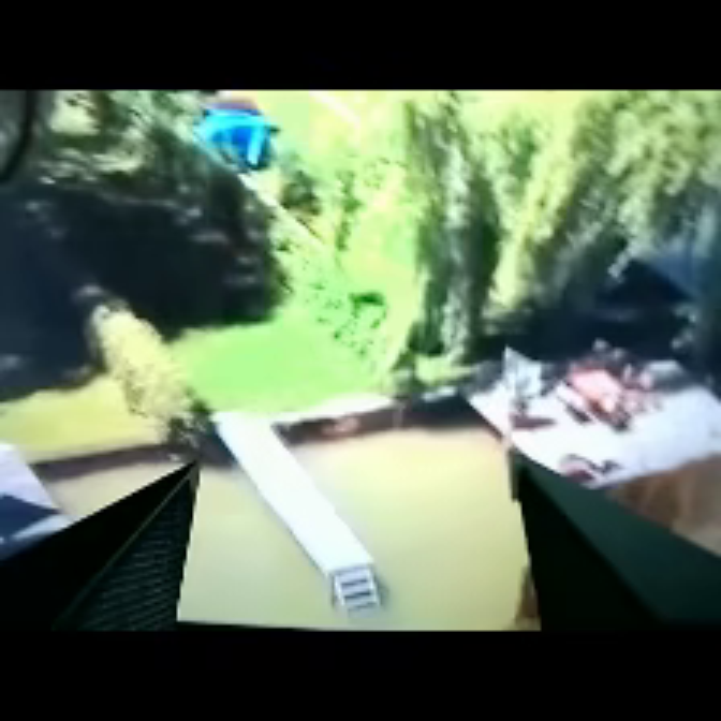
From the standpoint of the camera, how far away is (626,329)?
0.324m

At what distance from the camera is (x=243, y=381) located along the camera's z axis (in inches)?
12.61

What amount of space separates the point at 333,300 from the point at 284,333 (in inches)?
0.93

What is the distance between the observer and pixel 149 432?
324mm

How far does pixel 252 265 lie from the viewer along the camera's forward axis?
12.20 inches

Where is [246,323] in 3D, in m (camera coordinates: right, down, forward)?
(-0.037, -0.020, 0.315)

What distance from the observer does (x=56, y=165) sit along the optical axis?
0.984 feet

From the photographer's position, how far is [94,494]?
327 millimetres

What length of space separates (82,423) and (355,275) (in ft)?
0.423

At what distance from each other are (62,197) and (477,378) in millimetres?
182

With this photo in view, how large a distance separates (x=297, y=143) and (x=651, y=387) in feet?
0.588

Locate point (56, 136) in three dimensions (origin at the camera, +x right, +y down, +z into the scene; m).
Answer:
(-0.108, -0.091, 0.298)

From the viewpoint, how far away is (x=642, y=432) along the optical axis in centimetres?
33.1

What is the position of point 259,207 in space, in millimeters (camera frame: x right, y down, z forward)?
(-30, -65, 305)

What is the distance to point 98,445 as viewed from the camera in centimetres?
32.4

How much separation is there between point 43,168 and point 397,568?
218 millimetres

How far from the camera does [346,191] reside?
0.998 ft

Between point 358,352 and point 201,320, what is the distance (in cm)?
6.6
